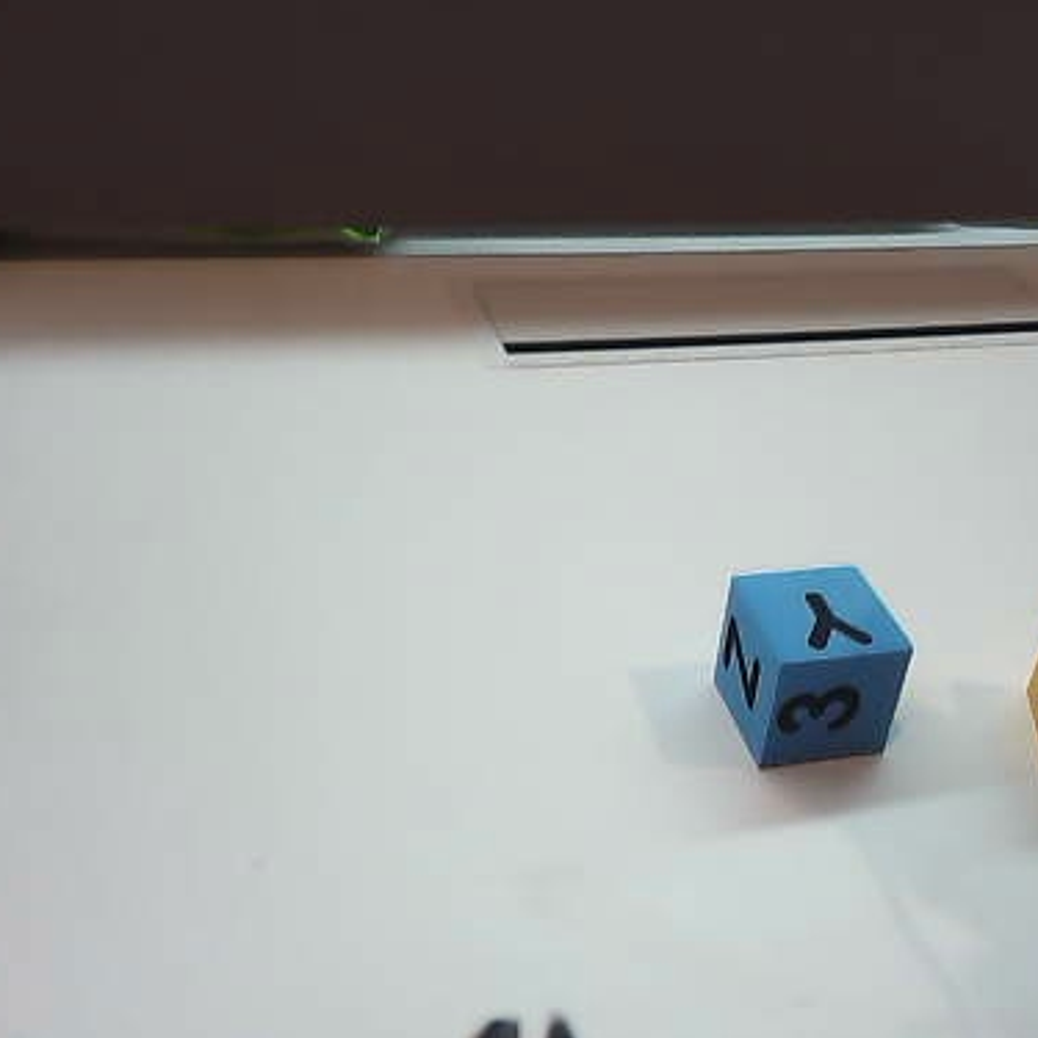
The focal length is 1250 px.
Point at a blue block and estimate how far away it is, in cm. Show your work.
Pixel: (815, 654)
Opposite edges: (807, 572), (820, 757)
Size in the image = √((820 − 807)² + (757 − 572)²) = 185 px
True size ≈ 6.6 cm
Distance from the camera = focal length × true size / size in the image = 1250 × 6.6 / 185 = 44.6 cm
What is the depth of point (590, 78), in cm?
72.9
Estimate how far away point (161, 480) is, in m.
0.548
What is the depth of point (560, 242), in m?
0.814
